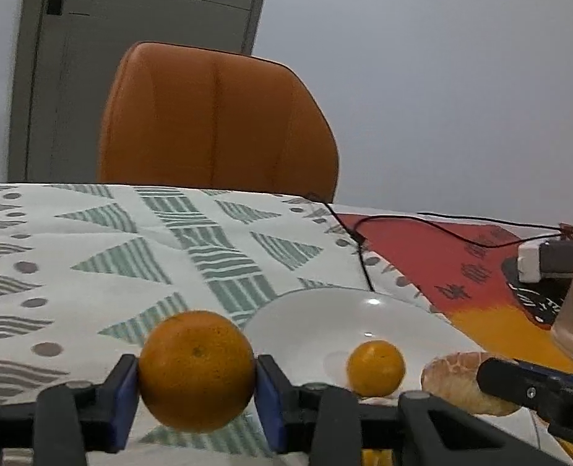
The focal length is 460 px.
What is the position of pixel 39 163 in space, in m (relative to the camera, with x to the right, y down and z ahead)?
(-0.897, -0.268, 1.507)

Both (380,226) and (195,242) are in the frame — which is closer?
(195,242)

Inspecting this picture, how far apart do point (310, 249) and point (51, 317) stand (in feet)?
0.916

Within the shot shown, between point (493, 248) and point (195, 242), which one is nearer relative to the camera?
point (195, 242)

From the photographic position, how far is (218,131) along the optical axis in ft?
2.708

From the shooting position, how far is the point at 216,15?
63.40 inches

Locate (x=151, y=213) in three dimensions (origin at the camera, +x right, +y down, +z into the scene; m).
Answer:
(-0.134, -0.020, 0.446)

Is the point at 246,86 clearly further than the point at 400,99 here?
No

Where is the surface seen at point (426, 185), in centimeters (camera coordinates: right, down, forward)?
(34.4, -11.5, 108.9)

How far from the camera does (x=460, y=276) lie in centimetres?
55.9

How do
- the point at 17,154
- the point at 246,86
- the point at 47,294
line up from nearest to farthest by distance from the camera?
the point at 47,294 → the point at 246,86 → the point at 17,154

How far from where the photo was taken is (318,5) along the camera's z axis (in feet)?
4.583

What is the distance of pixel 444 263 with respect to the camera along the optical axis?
0.585 metres

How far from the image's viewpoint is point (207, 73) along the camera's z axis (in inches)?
31.35

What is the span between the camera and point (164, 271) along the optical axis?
363 millimetres

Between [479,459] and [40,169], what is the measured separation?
5.732 feet

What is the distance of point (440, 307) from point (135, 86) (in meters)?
0.537

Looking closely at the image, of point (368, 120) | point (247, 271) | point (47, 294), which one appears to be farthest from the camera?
point (368, 120)

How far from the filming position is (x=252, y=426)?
0.799 feet

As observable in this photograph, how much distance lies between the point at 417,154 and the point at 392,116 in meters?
0.139

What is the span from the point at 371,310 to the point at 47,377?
0.755ft

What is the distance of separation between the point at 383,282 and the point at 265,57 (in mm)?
1439

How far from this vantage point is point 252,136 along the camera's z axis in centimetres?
85.6
